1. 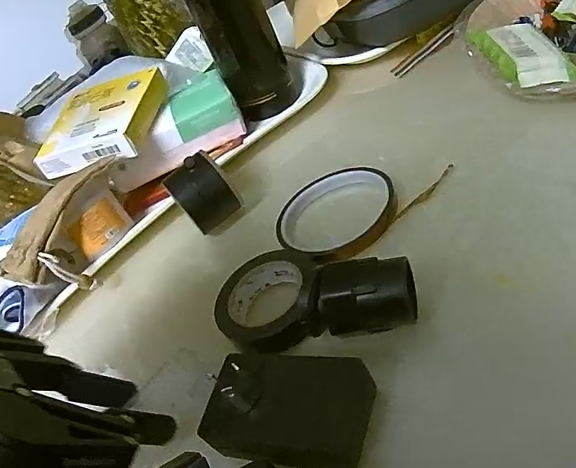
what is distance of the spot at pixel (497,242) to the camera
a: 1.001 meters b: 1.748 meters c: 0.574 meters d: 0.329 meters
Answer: d
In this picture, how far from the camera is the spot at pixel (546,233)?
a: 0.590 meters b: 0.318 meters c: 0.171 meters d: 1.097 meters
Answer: b
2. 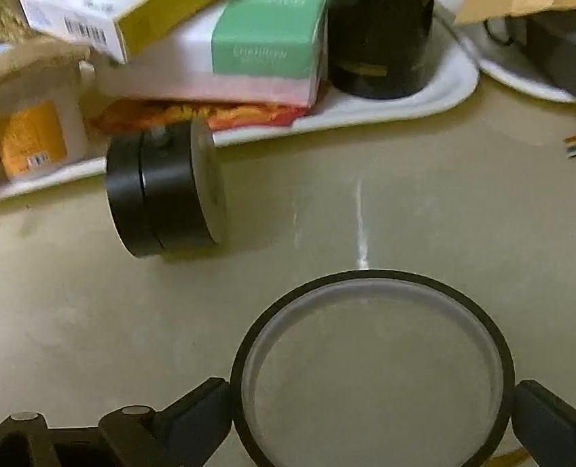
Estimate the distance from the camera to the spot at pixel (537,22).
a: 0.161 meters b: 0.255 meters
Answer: b
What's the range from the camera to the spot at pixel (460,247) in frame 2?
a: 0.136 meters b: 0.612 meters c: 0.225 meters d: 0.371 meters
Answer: c
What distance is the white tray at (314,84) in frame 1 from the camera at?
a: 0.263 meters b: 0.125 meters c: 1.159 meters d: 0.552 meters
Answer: d
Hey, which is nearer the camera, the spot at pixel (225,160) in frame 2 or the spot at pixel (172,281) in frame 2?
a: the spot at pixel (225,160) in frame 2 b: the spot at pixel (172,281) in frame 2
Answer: b
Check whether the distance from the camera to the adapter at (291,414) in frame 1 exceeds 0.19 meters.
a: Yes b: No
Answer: a
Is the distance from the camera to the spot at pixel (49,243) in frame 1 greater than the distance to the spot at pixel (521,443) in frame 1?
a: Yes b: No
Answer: a
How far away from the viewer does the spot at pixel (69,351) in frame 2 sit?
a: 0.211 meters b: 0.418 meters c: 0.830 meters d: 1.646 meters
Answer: a
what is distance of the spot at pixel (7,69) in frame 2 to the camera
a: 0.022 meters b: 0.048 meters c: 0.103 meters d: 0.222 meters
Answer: d
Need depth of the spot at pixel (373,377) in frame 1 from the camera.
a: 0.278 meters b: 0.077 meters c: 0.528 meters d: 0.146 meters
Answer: a
